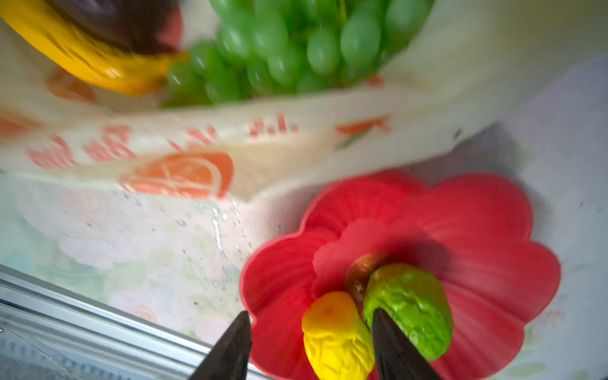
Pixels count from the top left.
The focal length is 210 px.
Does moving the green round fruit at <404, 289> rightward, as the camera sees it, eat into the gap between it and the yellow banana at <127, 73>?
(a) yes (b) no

(b)

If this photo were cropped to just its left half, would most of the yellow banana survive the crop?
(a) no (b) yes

(b)

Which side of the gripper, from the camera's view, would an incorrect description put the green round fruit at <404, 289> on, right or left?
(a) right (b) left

(b)

